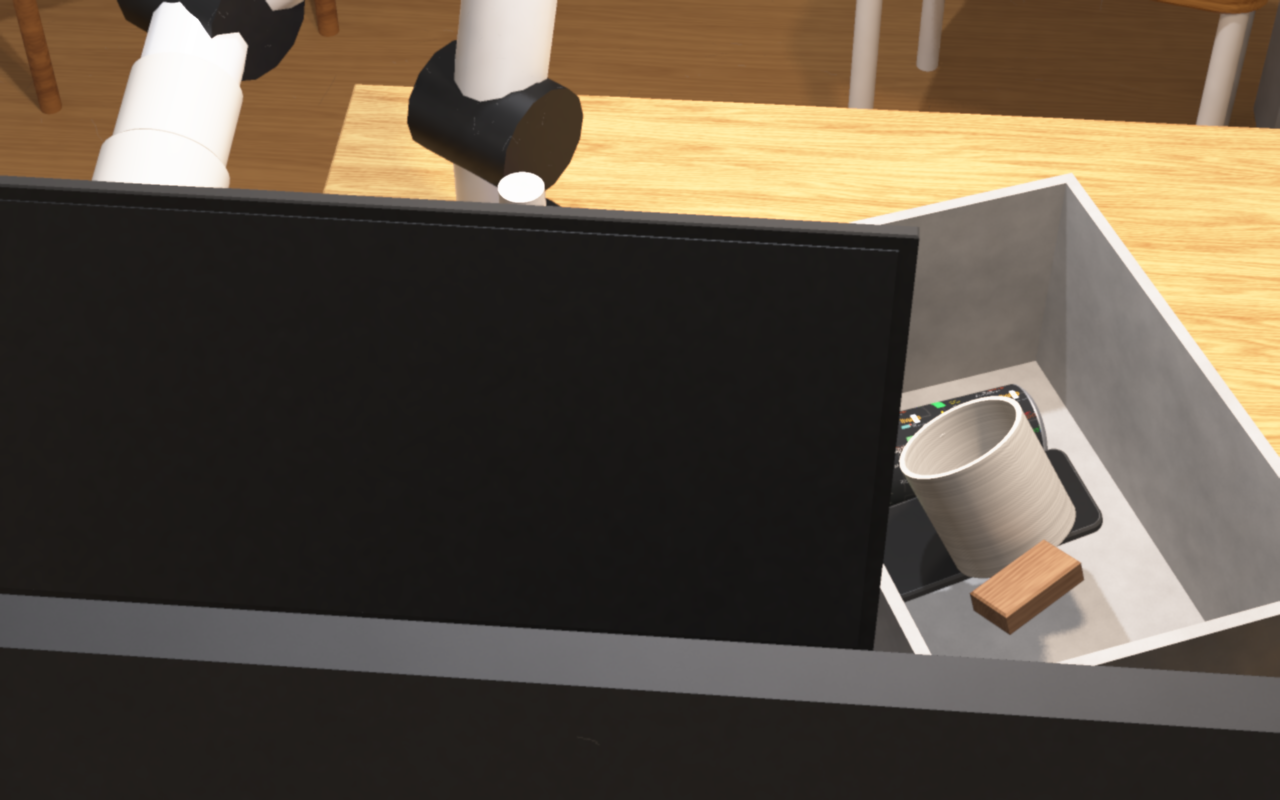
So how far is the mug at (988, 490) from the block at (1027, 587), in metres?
From the mug at (988, 490) to the block at (1027, 587) it is 0.06 meters.
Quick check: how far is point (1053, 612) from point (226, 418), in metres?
The real-world distance between point (1053, 612) and point (226, 418) is approximately 0.58 meters.
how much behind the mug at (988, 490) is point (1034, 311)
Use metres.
Along the optical axis, point (1034, 311) is offset behind the mug at (988, 490) by 0.27 meters.
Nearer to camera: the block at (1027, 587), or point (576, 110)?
Checking the block at (1027, 587) against point (576, 110), the one with less depth is the block at (1027, 587).
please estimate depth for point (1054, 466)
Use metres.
Point (1054, 466) is at a depth of 1.38 meters.
